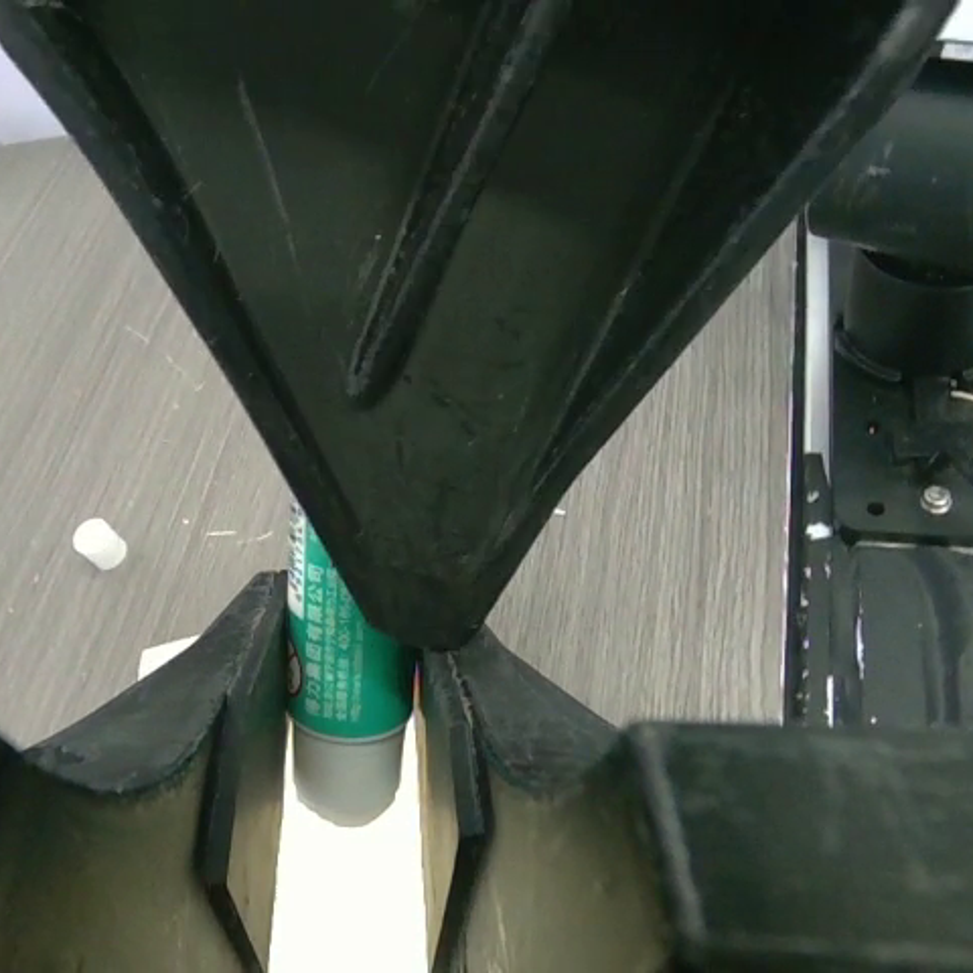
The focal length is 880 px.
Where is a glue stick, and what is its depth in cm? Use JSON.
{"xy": [353, 667], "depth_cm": 11.4}
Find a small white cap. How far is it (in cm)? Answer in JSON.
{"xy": [341, 771], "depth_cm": 11.9}
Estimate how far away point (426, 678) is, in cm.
9.8
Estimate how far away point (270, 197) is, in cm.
7.4
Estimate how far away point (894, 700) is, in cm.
30.8
